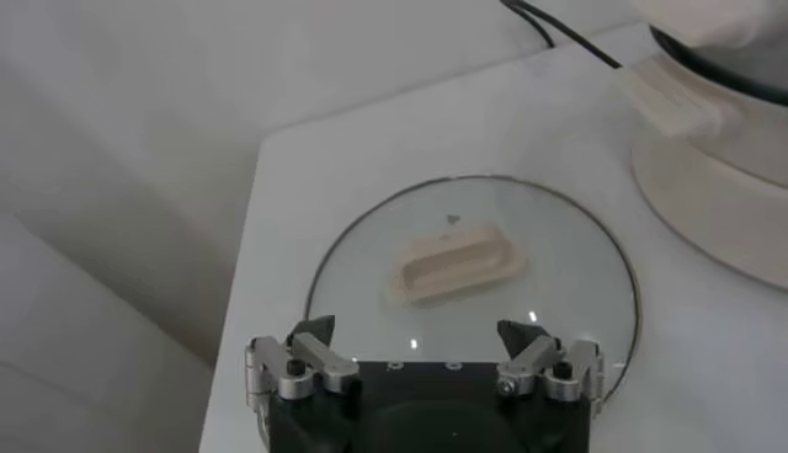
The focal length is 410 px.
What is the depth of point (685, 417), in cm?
24.5
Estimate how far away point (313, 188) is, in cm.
49.7
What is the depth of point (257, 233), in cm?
47.2
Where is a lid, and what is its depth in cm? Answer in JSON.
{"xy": [477, 250], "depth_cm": 30.7}
